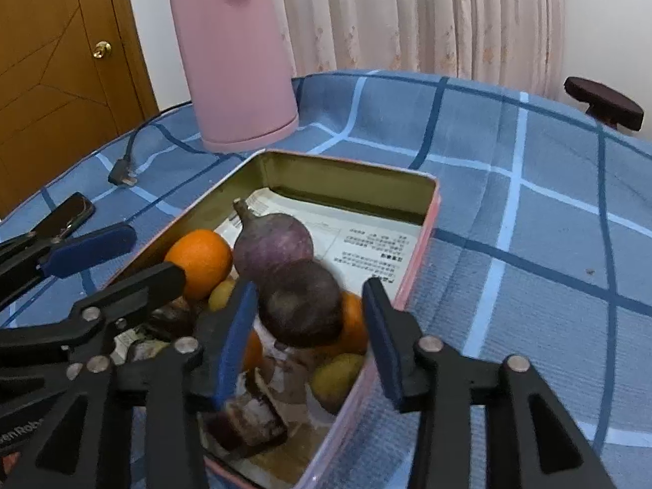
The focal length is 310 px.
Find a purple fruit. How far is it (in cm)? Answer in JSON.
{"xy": [271, 241], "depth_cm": 16.4}
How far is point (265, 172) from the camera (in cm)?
26.3
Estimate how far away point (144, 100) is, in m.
0.909
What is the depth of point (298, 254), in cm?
16.7
